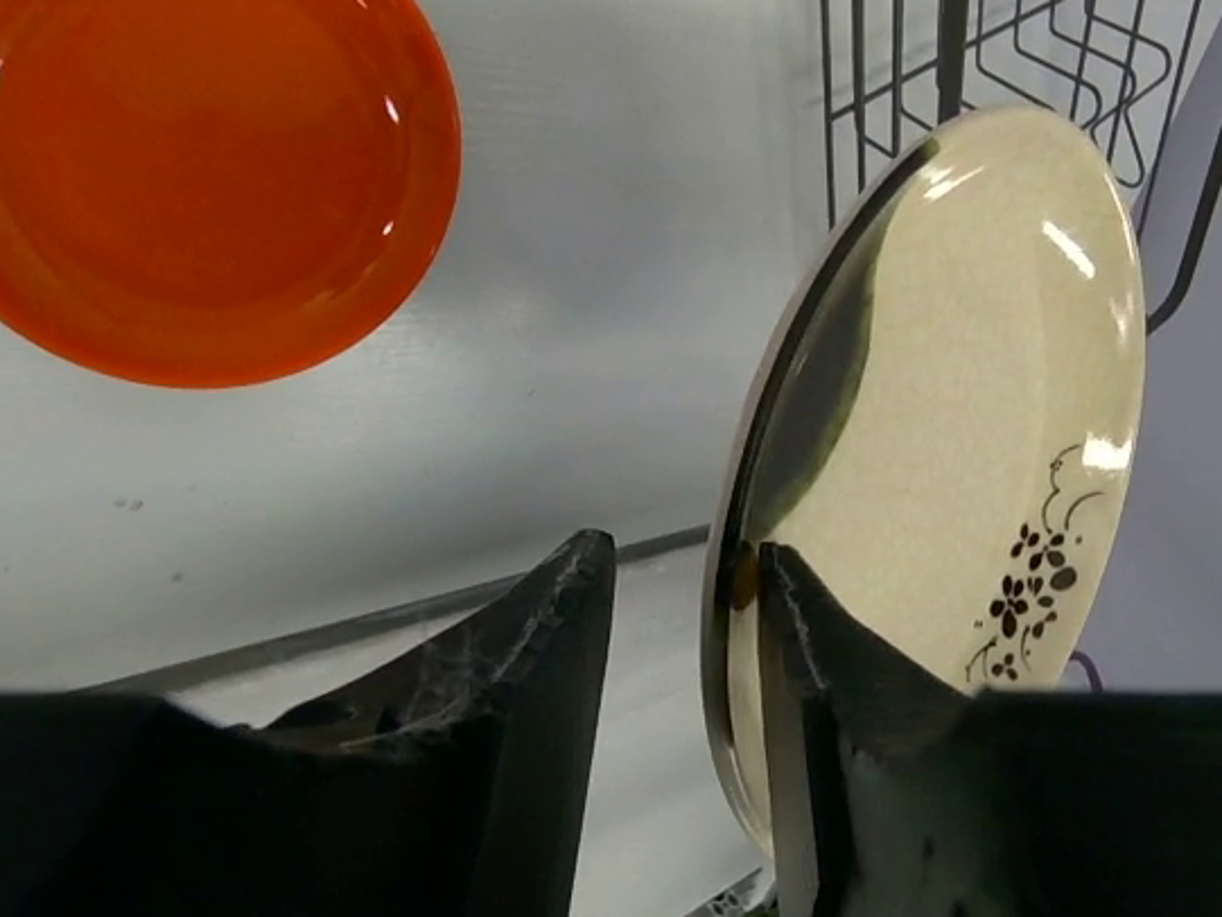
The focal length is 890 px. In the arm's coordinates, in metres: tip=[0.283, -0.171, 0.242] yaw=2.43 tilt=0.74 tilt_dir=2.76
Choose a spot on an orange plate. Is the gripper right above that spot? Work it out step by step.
Orange plate: at (227, 118)
Spot straight below the gripper: (251, 185)
Offset right in the image ≈ -0.001 m
Offset up in the image ≈ 0.021 m
Image right, in the arm's axes = (cos(yaw), sin(yaw)) = (cos(2.43), sin(2.43)) = (-0.757, 0.653)
Image up, in the arm's axes = (-sin(yaw), cos(yaw)) = (-0.653, -0.757)
Move = offset right × image right + offset up × image up = -0.001 × (-0.757, 0.653) + 0.021 × (-0.653, -0.757) = (-0.013, -0.017) m
New position = tip + move = (0.283, -0.171) + (-0.013, -0.017) = (0.270, -0.188) m
Length of the move = √((-0.013)² + (-0.017)²) = 0.021 m
Lined up (within 0.02 m)? 0.021 ≥ 0.02, so no
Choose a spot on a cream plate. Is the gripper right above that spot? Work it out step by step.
Cream plate: at (938, 430)
Spot straight below the gripper: (251, 185)
Offset right in the image ≈ 0.065 m
Offset up in the image ≈ -0.002 m
Image right, in the arm's axes = (cos(yaw), sin(yaw)) = (cos(2.43), sin(2.43)) = (-0.757, 0.653)
Image up, in the arm's axes = (-sin(yaw), cos(yaw)) = (-0.653, -0.757)
Move = offset right × image right + offset up × image up = 0.065 × (-0.757, 0.653) + (-0.002) × (-0.653, -0.757) = (-0.048, 0.044) m
New position = tip + move = (0.283, -0.171) + (-0.048, 0.044) = (0.235, -0.127) m
Length of the move = √((-0.048)² + 0.044²) = 0.065 m
Lined up (within 0.02 m)? 0.065 ≥ 0.02, so no
